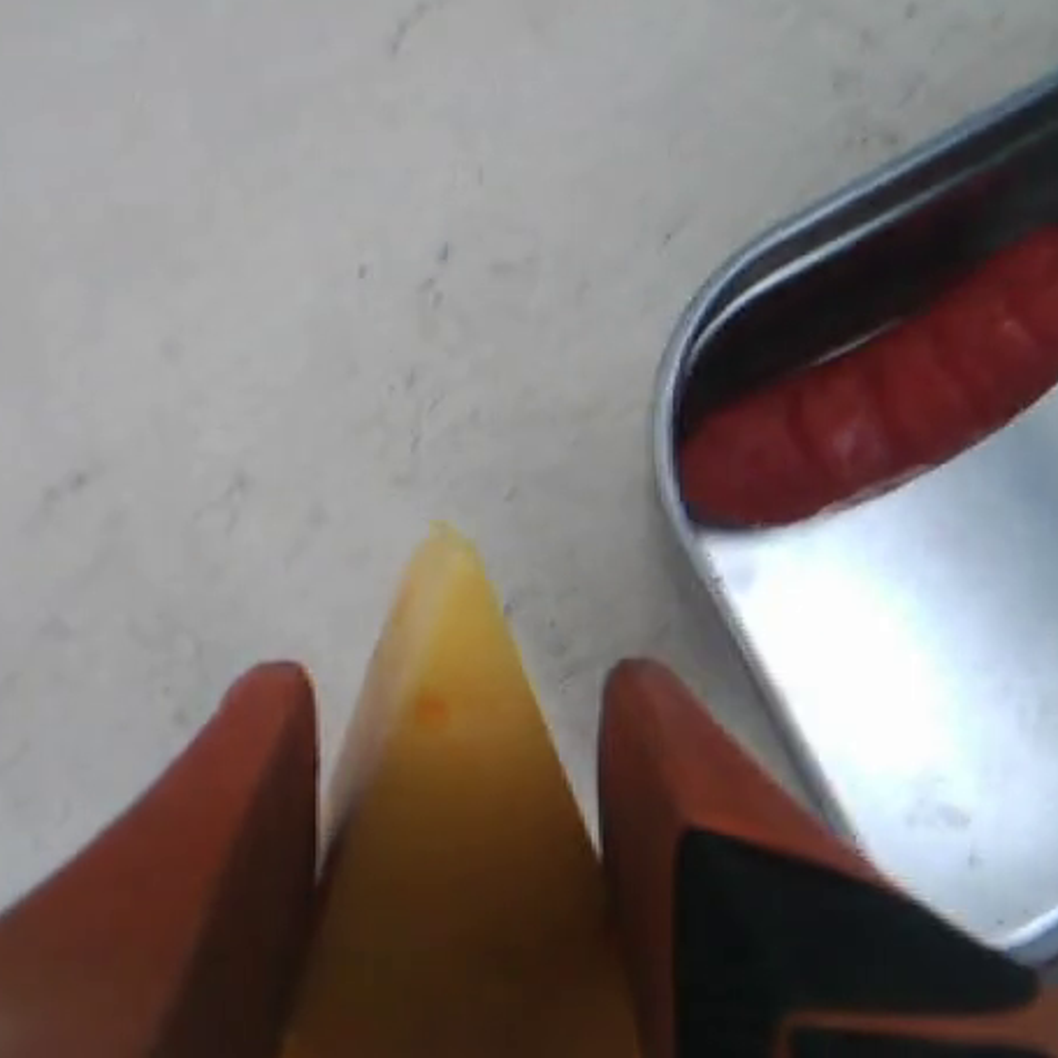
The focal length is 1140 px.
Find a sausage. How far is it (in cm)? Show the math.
Pixel: (889, 388)
Endpoints: (875, 337), (946, 462)
Span in the image = sqrt((946 - 875)^2 + (462 - 337)^2) = 144 px
Actual span ≈ 2.7 cm
Distance = focal length * actual span / span in the image = 1140 * 2.7 / 144 = 21.4 cm
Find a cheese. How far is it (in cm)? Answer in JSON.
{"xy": [460, 852], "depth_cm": 10.9}
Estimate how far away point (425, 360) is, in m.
0.239
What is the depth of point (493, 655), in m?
0.113
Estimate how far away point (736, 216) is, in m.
0.246
